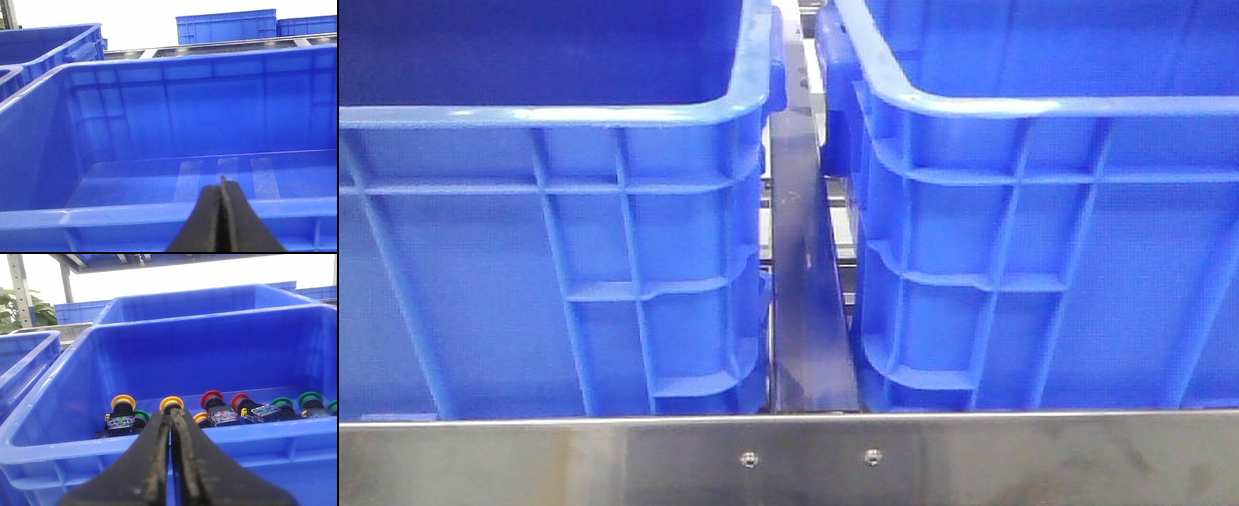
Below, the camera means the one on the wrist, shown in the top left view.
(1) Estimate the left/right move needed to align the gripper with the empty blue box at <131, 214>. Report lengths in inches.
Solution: 1.9 inches to the left
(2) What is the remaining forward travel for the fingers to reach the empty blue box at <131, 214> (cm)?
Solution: About 6.3 centimeters
